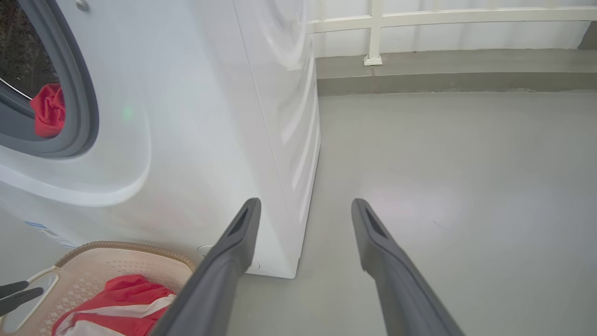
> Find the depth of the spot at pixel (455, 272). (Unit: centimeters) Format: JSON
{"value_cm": 43.4}
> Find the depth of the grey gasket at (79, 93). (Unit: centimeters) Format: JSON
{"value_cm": 21.8}
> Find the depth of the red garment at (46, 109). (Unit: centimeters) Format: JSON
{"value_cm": 31.1}
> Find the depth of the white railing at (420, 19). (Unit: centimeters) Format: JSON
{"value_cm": 87.8}
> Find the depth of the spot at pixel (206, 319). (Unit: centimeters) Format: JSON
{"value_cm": 5.6}
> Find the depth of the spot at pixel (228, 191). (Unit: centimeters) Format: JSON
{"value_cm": 26.1}
